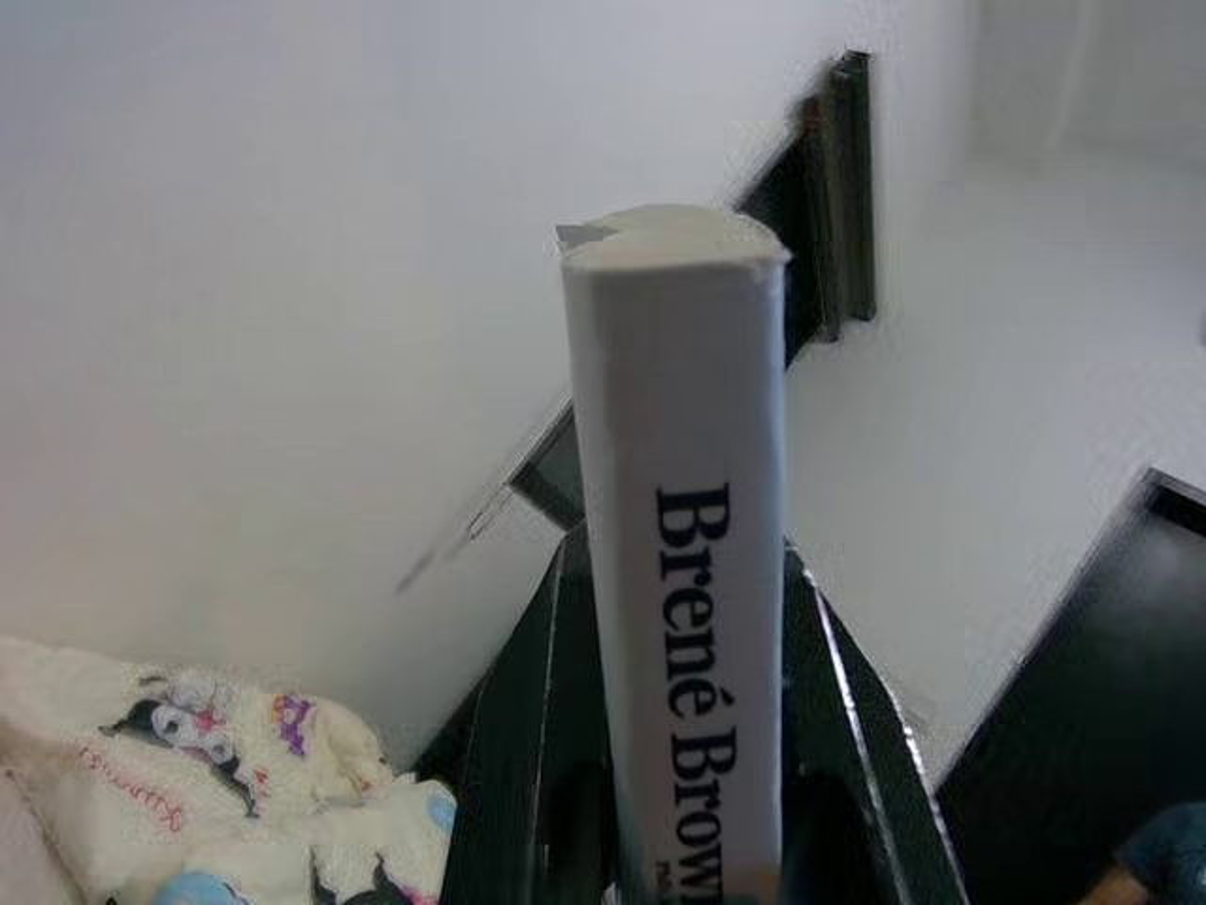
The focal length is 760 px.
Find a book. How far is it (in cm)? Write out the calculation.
Position in the image: (671, 287)
Edges: (592, 555), (781, 555)
Size in pixels = 781 - 592 = 189 px
Physical size: about 1.5 cm
Distance from the camera = focal length * physical size / size in pixels = 760 * 1.5 / 189 = 6.0 cm
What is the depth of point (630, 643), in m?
0.062
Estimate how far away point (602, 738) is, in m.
0.071
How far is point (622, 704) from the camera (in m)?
0.064
